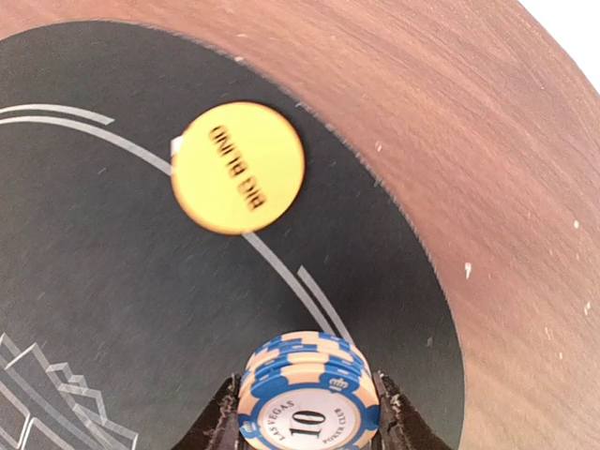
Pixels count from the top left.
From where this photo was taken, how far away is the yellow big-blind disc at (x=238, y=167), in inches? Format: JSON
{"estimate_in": 4.5}
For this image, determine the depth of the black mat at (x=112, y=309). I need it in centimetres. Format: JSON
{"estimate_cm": 11.6}
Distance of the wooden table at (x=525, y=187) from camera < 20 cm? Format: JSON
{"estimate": true}
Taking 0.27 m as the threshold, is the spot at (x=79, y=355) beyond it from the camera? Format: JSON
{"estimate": false}
